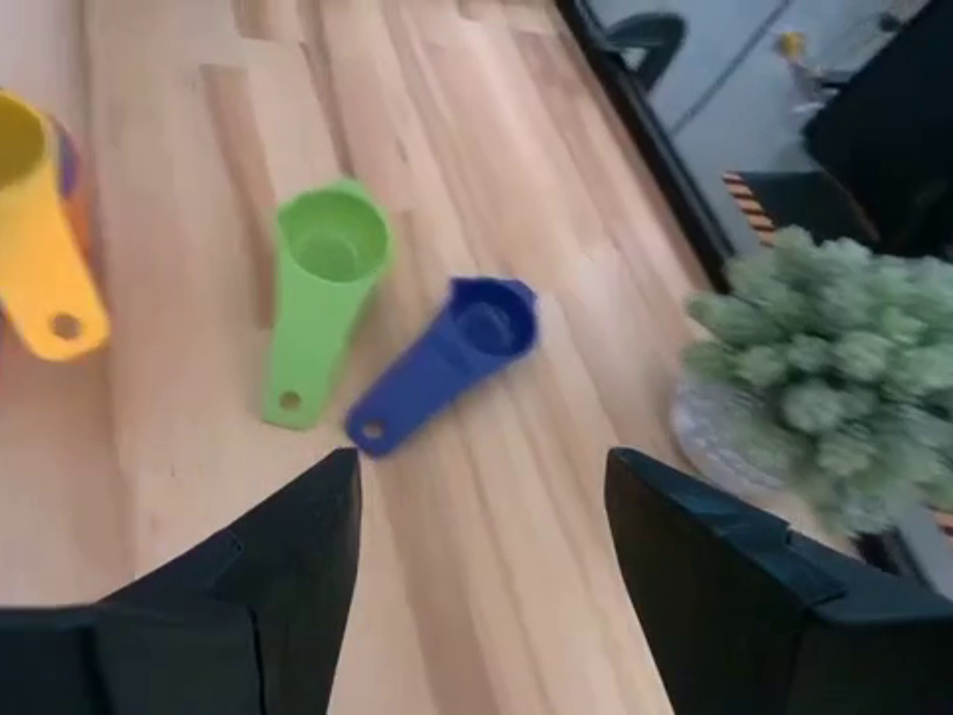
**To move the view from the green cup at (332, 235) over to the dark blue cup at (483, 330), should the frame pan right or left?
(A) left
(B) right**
(B)

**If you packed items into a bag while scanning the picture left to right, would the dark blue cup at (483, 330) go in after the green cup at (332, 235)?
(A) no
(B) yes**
(B)

